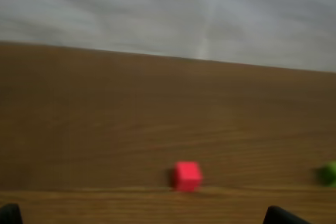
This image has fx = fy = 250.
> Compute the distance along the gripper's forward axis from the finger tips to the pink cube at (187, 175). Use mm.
~181 mm
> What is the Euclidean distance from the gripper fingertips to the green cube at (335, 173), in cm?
~38.0 cm
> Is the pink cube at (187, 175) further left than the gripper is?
No
